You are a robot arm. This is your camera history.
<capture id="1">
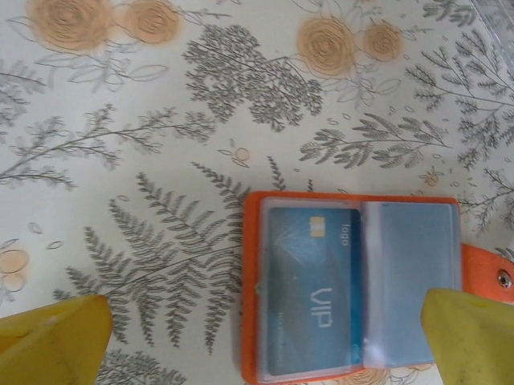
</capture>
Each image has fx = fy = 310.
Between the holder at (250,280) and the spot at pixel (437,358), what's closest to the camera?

The spot at pixel (437,358)

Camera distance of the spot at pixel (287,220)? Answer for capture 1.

0.169 m

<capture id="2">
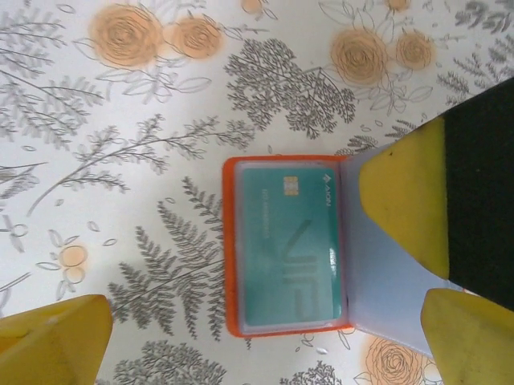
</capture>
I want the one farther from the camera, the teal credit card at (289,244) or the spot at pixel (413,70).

The spot at pixel (413,70)

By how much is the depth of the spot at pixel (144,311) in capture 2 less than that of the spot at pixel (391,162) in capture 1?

0.034 m

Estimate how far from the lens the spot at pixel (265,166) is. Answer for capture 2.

0.179 m

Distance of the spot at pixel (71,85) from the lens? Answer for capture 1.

0.162 m

